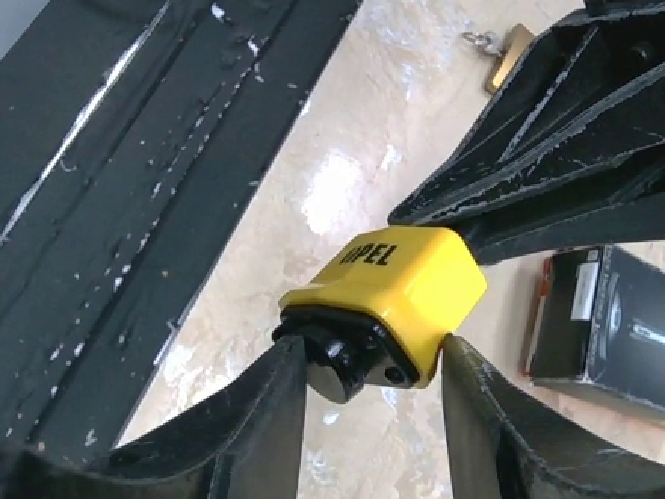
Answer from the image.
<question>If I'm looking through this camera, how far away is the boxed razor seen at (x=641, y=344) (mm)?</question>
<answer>383 mm.</answer>
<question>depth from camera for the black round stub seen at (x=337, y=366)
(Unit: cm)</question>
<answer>Looks like 14.1 cm.</answer>
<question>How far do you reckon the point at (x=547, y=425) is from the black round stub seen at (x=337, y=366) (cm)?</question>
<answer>Around 6.5 cm.</answer>
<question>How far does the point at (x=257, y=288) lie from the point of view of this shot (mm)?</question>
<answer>Close to 370 mm.</answer>
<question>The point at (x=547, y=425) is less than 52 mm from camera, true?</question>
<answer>No</answer>
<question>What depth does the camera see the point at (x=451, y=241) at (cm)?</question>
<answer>The depth is 14.7 cm.</answer>
